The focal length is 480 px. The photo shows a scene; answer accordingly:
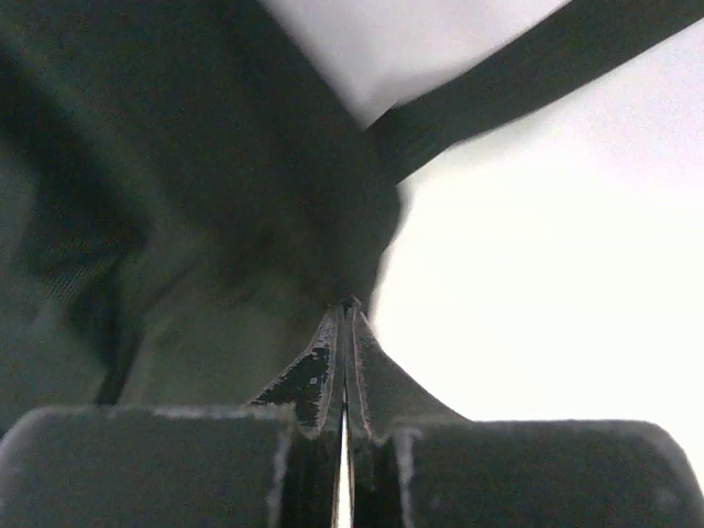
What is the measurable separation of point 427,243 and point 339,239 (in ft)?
0.120

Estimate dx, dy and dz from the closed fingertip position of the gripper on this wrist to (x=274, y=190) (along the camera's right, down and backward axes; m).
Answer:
(-0.028, -0.045, -0.035)

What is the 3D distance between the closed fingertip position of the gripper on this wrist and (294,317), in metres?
0.061

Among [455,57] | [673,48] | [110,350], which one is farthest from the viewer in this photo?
[110,350]

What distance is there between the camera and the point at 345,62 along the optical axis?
0.192 m

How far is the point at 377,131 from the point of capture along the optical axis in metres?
0.185

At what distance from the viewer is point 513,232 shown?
0.179m

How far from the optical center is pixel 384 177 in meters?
0.191

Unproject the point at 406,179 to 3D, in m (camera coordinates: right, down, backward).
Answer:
(0.022, -0.034, -0.194)

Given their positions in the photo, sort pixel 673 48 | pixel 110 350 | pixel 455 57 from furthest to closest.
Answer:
1. pixel 110 350
2. pixel 455 57
3. pixel 673 48

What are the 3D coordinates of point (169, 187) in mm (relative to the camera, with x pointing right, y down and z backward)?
(-70, -29, -182)

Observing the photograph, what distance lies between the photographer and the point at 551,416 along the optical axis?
0.192 metres

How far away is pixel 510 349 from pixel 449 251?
0.154 ft

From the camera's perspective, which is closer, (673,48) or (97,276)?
(673,48)

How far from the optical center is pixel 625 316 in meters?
0.167

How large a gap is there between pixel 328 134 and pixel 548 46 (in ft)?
0.268

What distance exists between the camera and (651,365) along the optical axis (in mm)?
168

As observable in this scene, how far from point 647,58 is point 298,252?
0.136m

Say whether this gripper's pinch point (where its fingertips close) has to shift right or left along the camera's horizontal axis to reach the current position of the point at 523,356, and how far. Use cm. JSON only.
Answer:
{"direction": "right", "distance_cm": 7.1}

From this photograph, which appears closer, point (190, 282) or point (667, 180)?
point (667, 180)

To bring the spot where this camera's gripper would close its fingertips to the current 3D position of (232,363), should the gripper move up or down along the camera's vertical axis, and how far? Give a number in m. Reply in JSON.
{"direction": "down", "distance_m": 0.028}

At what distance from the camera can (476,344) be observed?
0.655ft

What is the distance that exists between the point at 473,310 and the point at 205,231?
0.114m

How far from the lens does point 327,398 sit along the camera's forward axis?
0.266 feet

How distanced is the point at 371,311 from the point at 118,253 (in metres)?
0.112

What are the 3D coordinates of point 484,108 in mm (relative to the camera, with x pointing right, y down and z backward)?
(47, -56, -170)

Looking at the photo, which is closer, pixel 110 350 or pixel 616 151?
pixel 616 151
